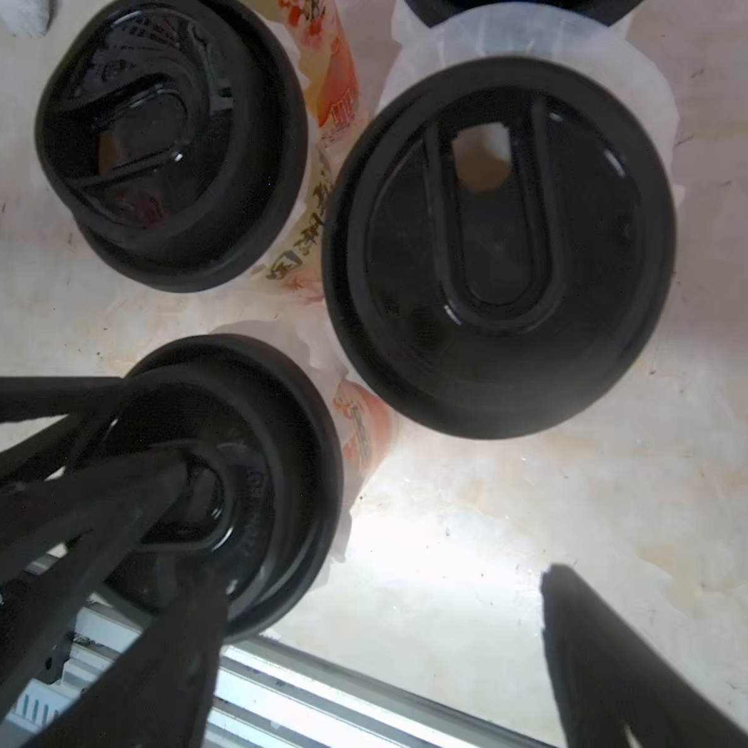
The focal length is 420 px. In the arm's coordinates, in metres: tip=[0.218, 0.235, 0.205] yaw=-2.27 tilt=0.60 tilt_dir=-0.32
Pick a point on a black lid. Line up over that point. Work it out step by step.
Black lid: at (497, 294)
Going straight down, the gripper lands at: (452, 473)
Gap right in the picture ≈ 0.027 m
Gap up in the picture ≈ 0.067 m
Picture right, in the arm's axes = (cos(yaw), sin(yaw)) = (cos(-2.27), sin(-2.27)) = (-0.644, -0.765)
Picture up, in the arm's axes = (-sin(yaw), cos(yaw)) = (0.765, -0.644)
Move = gap right × picture right + gap up × picture up = 0.027 × (-0.644, -0.765) + 0.067 × (0.765, -0.644) = (0.034, -0.064) m
New position = tip + move = (0.218, 0.235) + (0.034, -0.064) = (0.252, 0.171) m
Distance to move = √(0.034² + (-0.064)²) = 0.072 m
Lined up to begin with (within 0.02 m)? 0.072 ≥ 0.02, so no
